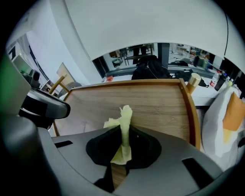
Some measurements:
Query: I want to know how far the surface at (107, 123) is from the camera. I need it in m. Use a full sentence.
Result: The range from the camera to the surface at (107, 123) is 0.124 m.
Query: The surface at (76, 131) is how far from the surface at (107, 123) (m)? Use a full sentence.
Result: The Euclidean distance from the surface at (107, 123) to the surface at (76, 131) measures 0.133 m.
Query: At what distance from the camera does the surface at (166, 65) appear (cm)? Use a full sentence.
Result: Relative to the camera, the surface at (166, 65) sits at a depth of 50.9 cm.
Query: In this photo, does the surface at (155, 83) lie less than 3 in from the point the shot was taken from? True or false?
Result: False.
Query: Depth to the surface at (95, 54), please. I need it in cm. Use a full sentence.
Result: The distance from the camera to the surface at (95, 54) is 58.3 cm.
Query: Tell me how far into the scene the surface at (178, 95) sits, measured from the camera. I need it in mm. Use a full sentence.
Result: The distance from the camera to the surface at (178, 95) is 112 mm.
